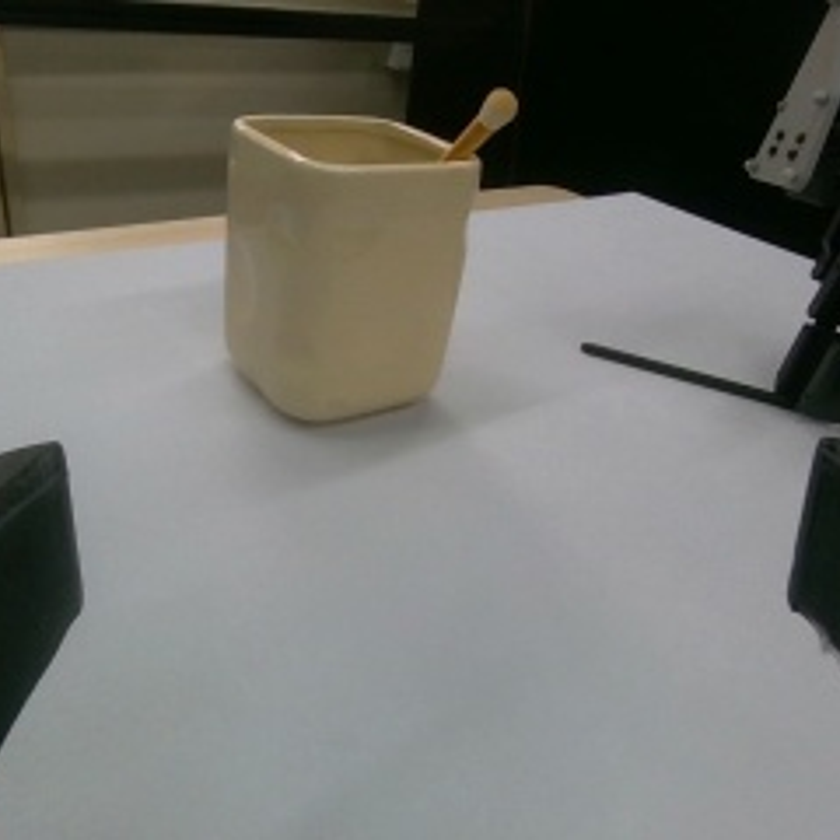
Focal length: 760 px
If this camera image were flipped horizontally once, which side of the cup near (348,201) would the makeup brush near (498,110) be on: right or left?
Left
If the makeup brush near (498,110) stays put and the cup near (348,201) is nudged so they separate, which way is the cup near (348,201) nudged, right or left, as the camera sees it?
Left
